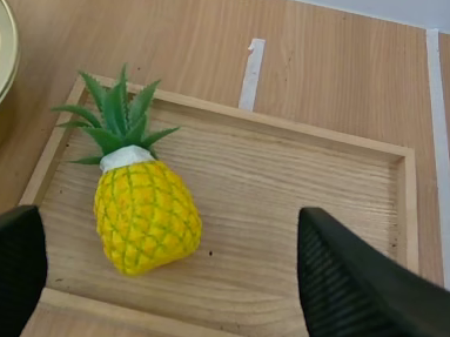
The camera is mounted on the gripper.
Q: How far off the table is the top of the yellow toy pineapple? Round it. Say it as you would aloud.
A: three inches
